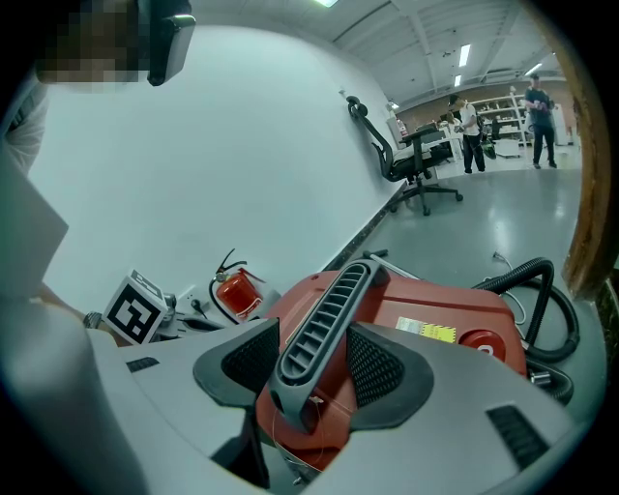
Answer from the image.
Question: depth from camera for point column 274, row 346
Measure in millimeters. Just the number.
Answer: 93

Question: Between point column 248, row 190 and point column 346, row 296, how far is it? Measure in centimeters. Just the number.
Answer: 64.8

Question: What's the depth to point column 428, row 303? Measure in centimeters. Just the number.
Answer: 10.4

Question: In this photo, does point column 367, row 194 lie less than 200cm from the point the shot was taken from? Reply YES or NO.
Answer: YES

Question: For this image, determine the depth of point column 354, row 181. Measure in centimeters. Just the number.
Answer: 105.0

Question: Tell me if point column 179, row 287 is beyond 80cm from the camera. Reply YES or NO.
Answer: NO

